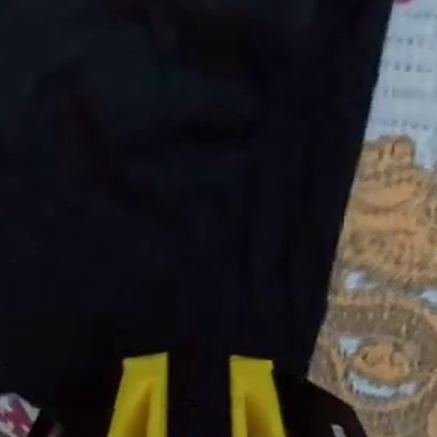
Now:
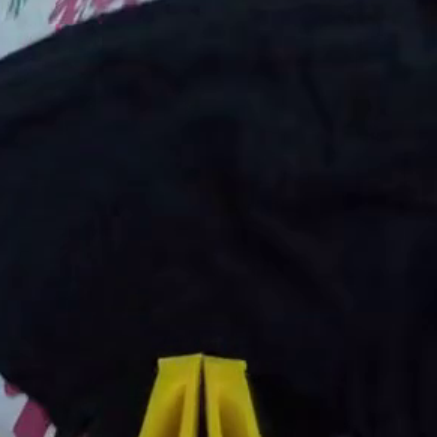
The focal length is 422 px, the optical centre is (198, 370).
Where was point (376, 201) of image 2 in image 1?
[242, 116]
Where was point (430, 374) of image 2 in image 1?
[298, 275]
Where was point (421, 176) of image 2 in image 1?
[284, 89]
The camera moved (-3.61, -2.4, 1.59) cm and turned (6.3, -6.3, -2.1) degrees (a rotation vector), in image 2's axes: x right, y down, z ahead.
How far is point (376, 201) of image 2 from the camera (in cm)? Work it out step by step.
In image 1: (242, 116)
Lens distortion: too large to triangulate
Depth by eye ≈ 17.9 cm
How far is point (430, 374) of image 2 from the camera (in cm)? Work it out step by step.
In image 1: (298, 275)
Lens distortion: too large to triangulate
Depth by eye ≈ 18.0 cm
